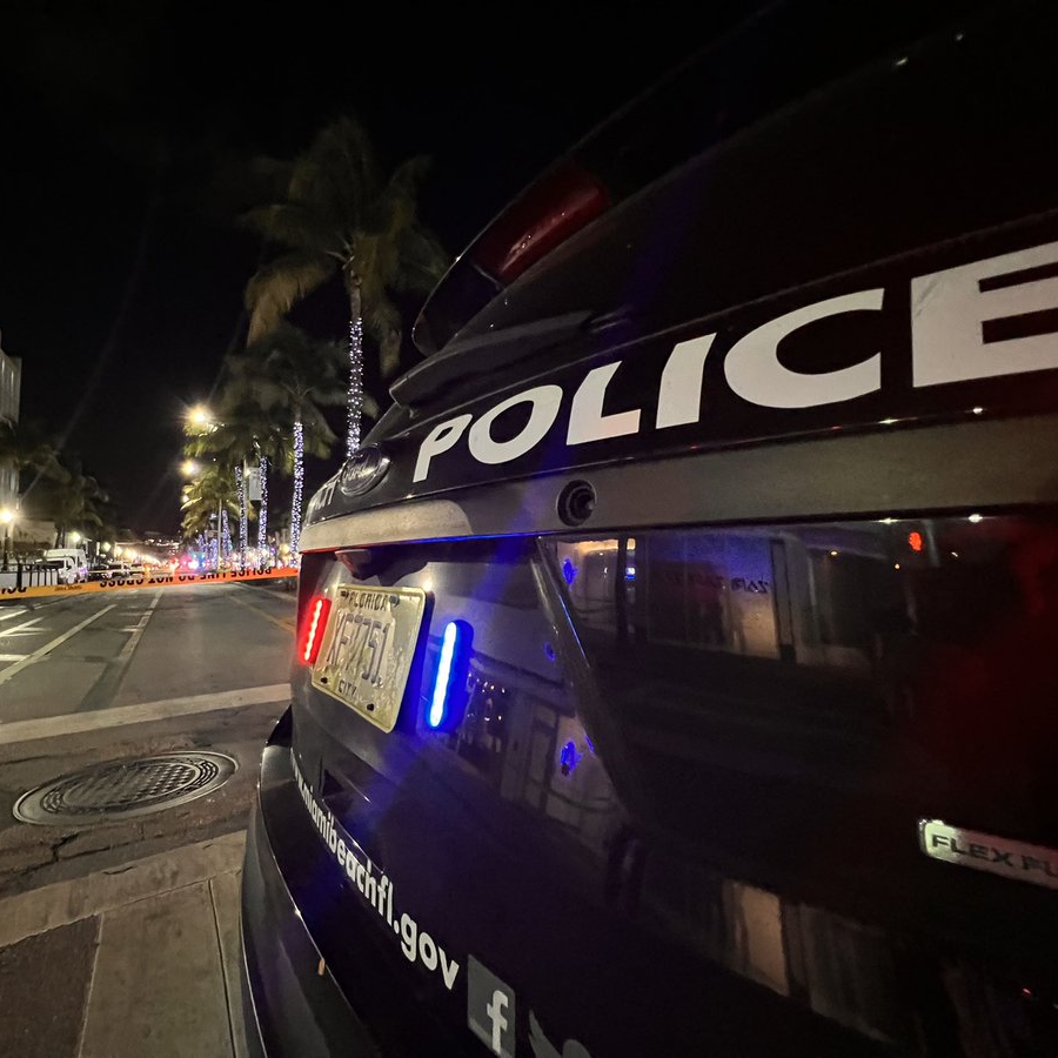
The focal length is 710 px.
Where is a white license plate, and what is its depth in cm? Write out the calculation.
Pixel: (370, 649)
Endpoints: (359, 712), (382, 588)
Span in pixels = √((382 − 359)² + (712 − 588)²) = 126 px
True span ≈ 16.1 cm
Distance from the camera = focal length × true span / span in pixels = 710 × 16.1 / 126 = 90.7 cm
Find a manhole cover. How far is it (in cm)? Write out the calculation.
Pixel: (124, 788)
Endpoints: (11, 810), (234, 764)
Span in pixels = √((234 − 11)² + (810 − 764)²) = 228 px
True span ≈ 60.2 cm
Distance from the camera = focal length × true span / span in pixels = 710 × 60.2 / 228 = 187.5 cm
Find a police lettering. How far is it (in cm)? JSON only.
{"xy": [779, 386], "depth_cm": 64.7}
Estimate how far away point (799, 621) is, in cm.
64.1
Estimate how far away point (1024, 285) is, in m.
0.60
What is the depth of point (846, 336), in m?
0.64
